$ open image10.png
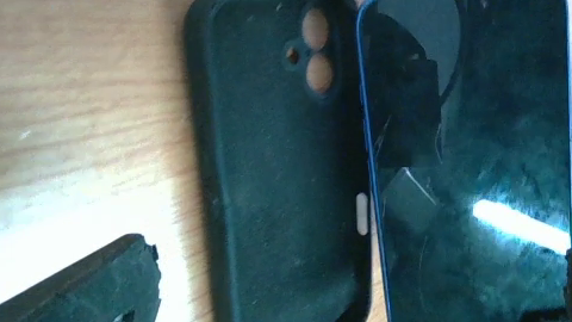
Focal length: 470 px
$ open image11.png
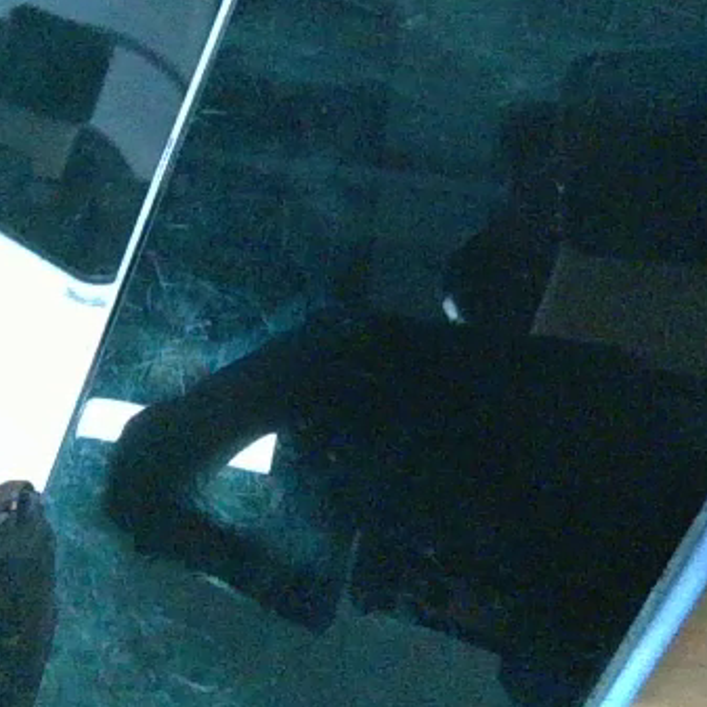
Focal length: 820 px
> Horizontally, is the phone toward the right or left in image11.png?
Right
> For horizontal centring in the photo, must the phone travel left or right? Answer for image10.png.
Left
